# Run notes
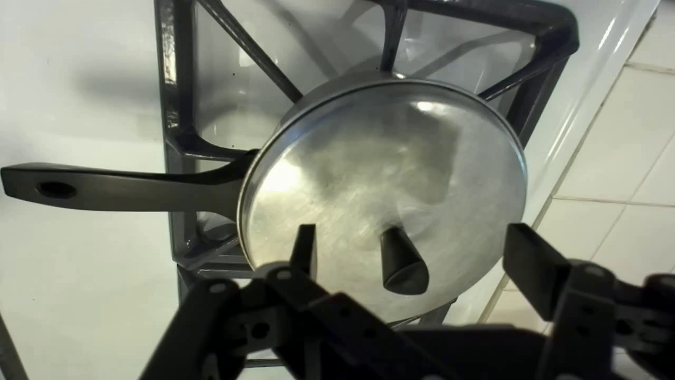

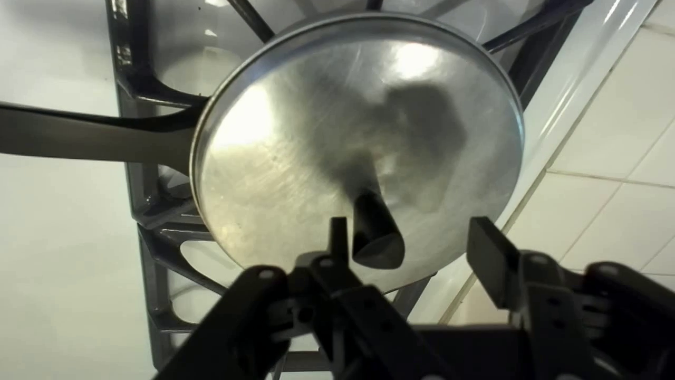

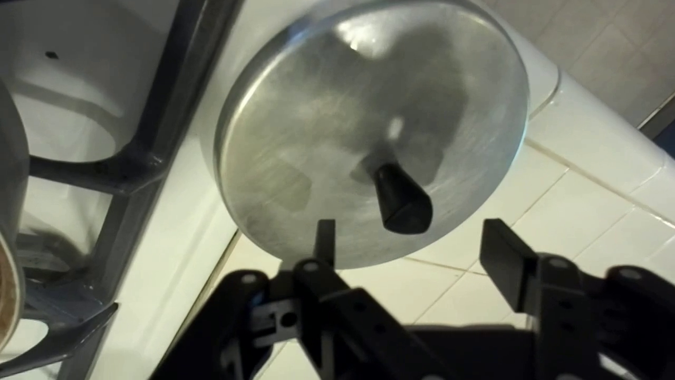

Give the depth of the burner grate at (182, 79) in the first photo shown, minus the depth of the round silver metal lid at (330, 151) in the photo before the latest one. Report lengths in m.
0.079m
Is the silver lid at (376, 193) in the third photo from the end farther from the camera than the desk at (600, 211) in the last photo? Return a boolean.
false
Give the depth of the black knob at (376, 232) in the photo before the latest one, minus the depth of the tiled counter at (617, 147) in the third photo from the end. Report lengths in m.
-0.168m
